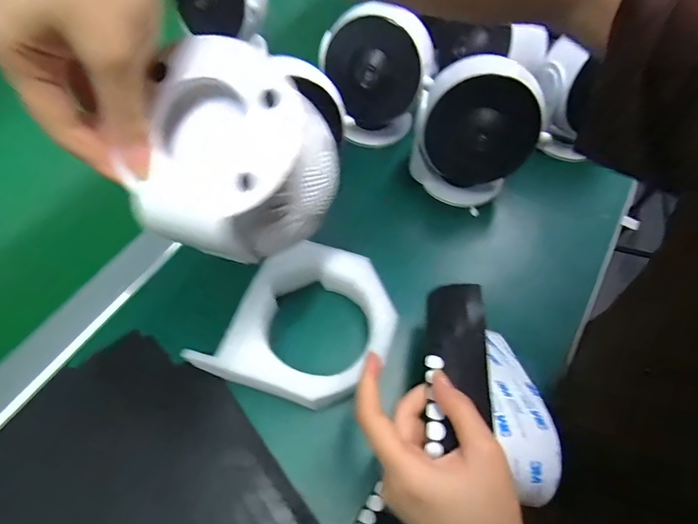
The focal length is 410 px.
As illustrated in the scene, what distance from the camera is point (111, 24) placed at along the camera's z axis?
0.147m

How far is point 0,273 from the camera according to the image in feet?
1.495

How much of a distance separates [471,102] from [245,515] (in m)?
0.345

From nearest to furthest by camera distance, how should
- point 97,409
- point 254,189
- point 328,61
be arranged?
point 254,189, point 97,409, point 328,61

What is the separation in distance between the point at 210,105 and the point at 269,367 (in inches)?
7.13

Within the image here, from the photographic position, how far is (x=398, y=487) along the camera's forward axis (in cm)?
20.8

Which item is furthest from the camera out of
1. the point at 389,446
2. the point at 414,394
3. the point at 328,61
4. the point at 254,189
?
the point at 328,61

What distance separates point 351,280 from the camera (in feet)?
1.099

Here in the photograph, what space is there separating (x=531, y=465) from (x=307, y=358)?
0.611ft

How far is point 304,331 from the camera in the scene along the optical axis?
14.31 inches

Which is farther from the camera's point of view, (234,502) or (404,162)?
(404,162)

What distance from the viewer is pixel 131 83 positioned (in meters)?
0.166

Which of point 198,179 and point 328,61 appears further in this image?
point 328,61

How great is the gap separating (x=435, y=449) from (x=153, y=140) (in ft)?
0.710

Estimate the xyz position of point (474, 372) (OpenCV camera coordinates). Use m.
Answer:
(0.080, 0.070, 0.264)

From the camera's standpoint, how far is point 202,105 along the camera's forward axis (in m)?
0.192

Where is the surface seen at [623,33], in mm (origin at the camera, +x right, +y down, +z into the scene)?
(129, -107, 194)

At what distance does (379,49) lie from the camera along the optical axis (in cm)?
37.9

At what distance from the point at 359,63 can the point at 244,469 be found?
0.353 meters

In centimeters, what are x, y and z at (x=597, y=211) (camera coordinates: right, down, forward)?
(25.2, -5.2, 42.0)

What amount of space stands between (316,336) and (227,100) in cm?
22.2

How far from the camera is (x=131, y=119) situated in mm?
174

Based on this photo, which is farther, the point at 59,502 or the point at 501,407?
the point at 59,502
